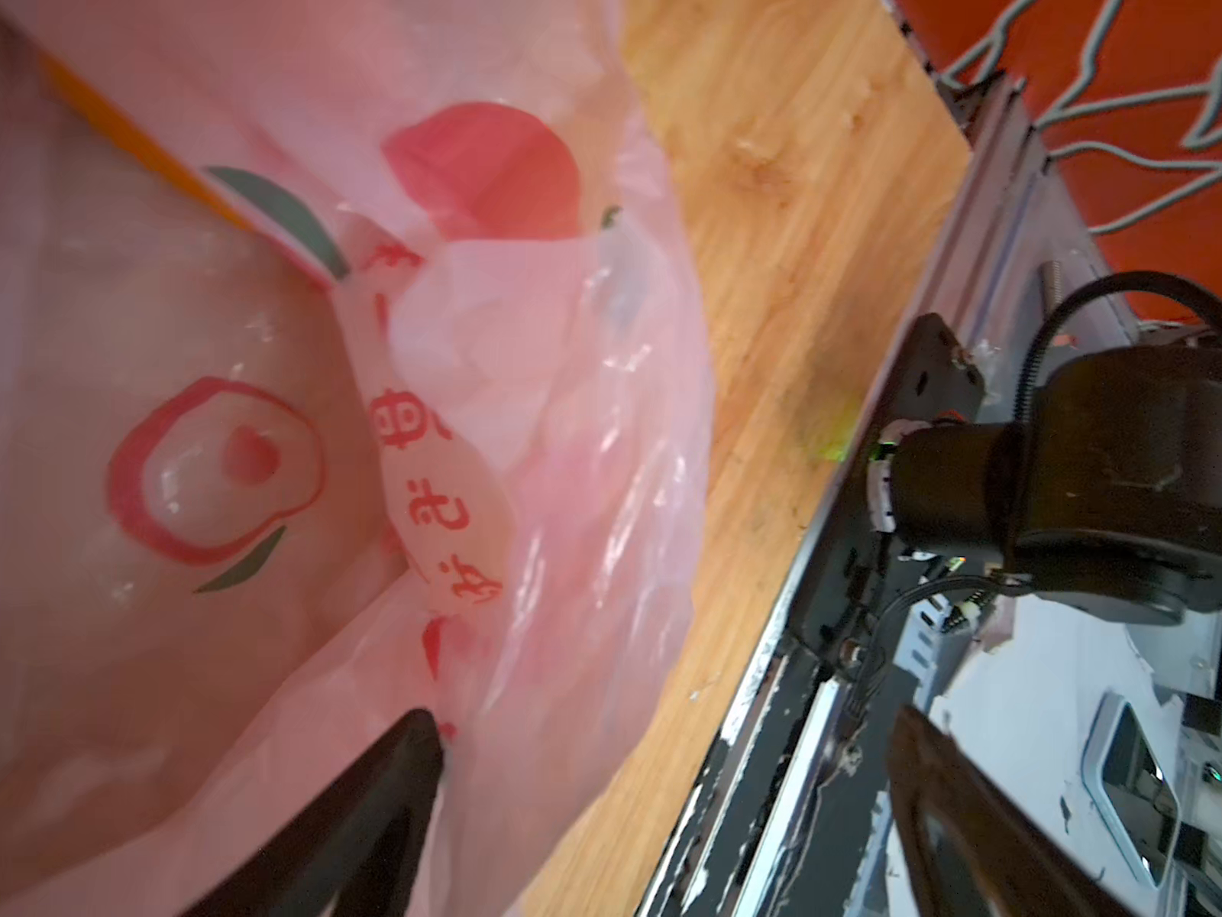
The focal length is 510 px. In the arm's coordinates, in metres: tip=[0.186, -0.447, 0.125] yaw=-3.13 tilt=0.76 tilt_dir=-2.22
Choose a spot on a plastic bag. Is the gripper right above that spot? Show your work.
Plastic bag: pixel (320, 498)
Spot straight below the gripper: (510, 623)
Offset right in the picture ~ -0.060 m
Offset up in the picture ~ 0.042 m
Picture right, in the arm's axes = (cos(yaw), sin(yaw)) = (cos(-3.13), sin(-3.13)) = (-1.000, -0.012)
Picture up, in the arm's axes = (-sin(yaw), cos(yaw)) = (0.012, -1.000)
Move = offset right * picture right + offset up * picture up = -0.060 * (-1.000, -0.012) + 0.042 * (0.012, -1.000) = (0.061, -0.041) m
Target = tip + move = (0.186, -0.447) + (0.061, -0.041) = (0.247, -0.488) m
Distance to move = sqrt(0.061**2 + (-0.041)**2) = 0.073 m
Lined up (within 0.02 m)? 0.073 >= 0.02, so no
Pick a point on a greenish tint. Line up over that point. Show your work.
Greenish tint: pixel (248, 568)
Spot straight below the gripper: (510, 623)
Offset right in the picture ~ -0.076 m
Offset up in the picture ~ 0.023 m
Picture right, in the arm's axes = (cos(yaw), sin(yaw)) = (cos(-3.13), sin(-3.13)) = (-1.000, -0.012)
Picture up, in the arm's axes = (-sin(yaw), cos(yaw)) = (0.012, -1.000)
Move = offset right * picture right + offset up * picture up = -0.076 * (-1.000, -0.012) + 0.023 * (0.012, -1.000) = (0.076, -0.022) m
Target = tip + move = (0.186, -0.447) + (0.076, -0.022) = (0.262, -0.469) m
Distance to move = sqrt(0.076**2 + (-0.022)**2) = 0.079 m
Lined up to begin with (within 0.02 m)? 0.079 >= 0.02, so no
